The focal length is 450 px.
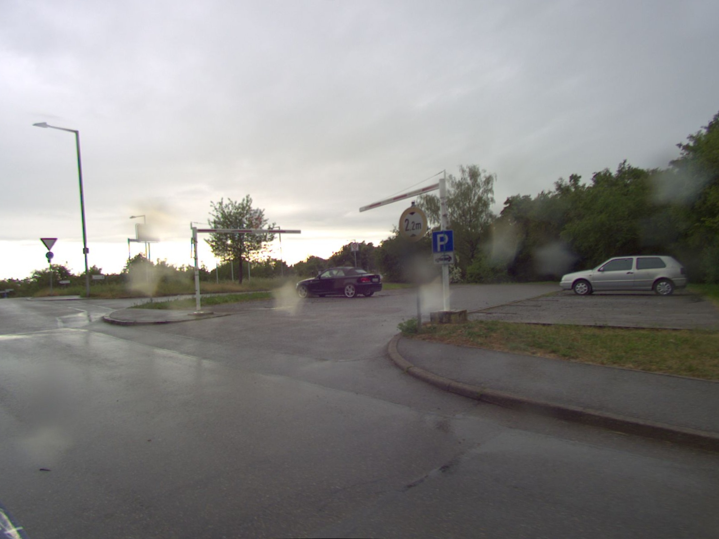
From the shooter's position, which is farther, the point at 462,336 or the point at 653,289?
the point at 653,289

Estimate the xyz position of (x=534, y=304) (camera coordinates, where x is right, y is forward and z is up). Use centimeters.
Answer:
(479, 1265, -94)

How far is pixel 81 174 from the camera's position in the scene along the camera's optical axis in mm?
21831

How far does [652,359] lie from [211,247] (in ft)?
112

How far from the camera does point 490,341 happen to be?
6902 mm

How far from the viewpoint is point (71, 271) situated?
60.3m

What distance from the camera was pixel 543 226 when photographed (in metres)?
31.5

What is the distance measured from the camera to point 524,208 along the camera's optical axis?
39.7m

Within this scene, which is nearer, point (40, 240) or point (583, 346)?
point (583, 346)

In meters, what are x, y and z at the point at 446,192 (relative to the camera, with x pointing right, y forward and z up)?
(9.82, 52.13, 8.59)

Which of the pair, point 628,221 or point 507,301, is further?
point 628,221

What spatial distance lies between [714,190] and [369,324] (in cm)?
1352

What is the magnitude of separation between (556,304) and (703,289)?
8356 millimetres

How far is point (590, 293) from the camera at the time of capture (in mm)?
17248

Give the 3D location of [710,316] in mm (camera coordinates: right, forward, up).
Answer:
(6564, 8844, -859)

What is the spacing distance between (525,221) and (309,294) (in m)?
22.0

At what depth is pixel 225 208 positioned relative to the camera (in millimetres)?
35472

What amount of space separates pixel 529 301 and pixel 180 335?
425 inches

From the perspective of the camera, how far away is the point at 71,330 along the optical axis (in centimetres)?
1115

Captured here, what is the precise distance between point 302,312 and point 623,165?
2625 cm

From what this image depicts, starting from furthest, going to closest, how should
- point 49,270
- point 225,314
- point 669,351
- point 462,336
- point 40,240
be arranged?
1. point 49,270
2. point 40,240
3. point 225,314
4. point 462,336
5. point 669,351

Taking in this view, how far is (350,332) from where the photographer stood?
8414mm

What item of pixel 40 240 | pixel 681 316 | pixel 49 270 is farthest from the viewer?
pixel 49 270
